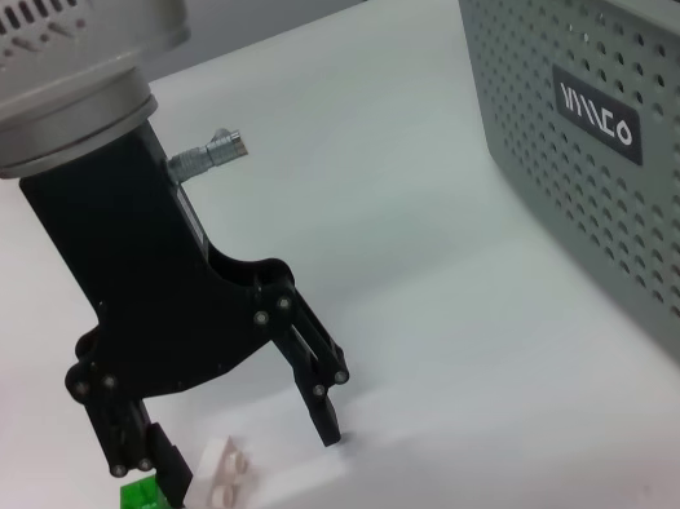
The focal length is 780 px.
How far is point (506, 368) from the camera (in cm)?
34.5
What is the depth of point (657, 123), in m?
0.259
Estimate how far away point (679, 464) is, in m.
0.290
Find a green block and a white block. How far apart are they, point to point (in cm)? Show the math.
Green block: pixel (144, 505), depth ≈ 32.0 cm
White block: pixel (229, 473), depth ≈ 32.7 cm
Offset in the image plane ≈ 3.5 cm
Depth offset = 32.7 − 32.0 = 0.7 cm
Total distance = √(offset in the image plane² + depth offset²) = √(3.5² + 0.7²) = 3.6 cm
